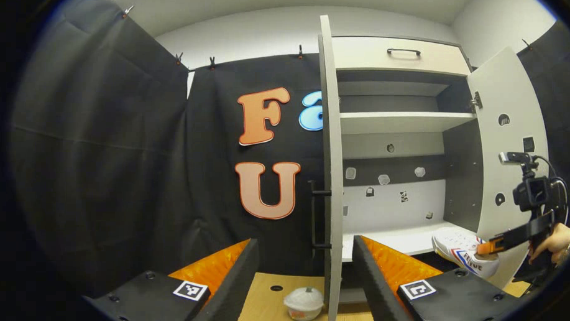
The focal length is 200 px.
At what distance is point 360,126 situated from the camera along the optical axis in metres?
0.653

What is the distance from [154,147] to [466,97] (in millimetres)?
1281

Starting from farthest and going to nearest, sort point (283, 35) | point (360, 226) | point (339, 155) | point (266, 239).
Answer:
point (283, 35), point (266, 239), point (360, 226), point (339, 155)

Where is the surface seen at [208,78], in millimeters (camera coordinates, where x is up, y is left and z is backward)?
(549, 473, -1041)

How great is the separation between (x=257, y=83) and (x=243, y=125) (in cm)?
28.3

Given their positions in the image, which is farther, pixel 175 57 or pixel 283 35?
pixel 283 35

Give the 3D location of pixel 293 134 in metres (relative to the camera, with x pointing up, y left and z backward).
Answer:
(0.149, -0.042, -0.979)

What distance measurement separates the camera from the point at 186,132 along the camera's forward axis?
1.020m

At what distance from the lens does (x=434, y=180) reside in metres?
0.675

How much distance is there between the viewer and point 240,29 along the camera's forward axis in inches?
63.55

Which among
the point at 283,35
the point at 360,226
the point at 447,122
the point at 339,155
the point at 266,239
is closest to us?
the point at 339,155

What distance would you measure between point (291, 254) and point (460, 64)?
1254 mm

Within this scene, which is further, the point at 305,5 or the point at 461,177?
the point at 305,5

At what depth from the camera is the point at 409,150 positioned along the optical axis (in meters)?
0.715

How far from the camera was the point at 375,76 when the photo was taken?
0.552 metres

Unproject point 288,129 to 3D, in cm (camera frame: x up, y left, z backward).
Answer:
(17.5, -1.7, -98.5)

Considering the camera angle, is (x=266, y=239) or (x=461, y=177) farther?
(x=266, y=239)

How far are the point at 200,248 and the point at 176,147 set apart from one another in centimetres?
64.5

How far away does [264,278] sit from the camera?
0.883m

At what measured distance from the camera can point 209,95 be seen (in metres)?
1.045

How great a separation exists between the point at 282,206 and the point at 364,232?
437mm

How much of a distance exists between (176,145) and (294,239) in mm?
838

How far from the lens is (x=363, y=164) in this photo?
30.19 inches
